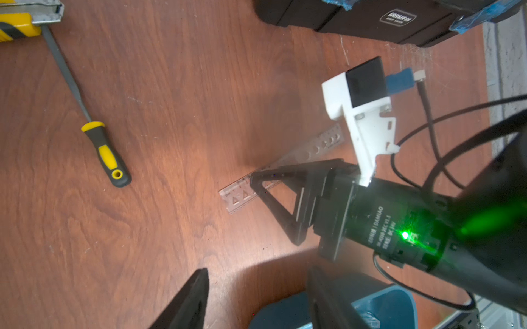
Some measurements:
How far does the hand need to go straight ahead to be even with the ruler seen at (236,196) in cm? Round it.
Answer:
13 cm.
Side offset from my fingertips to the ruler seen at (236,196) in cm? Round it.
Answer:
Left: 3 cm.
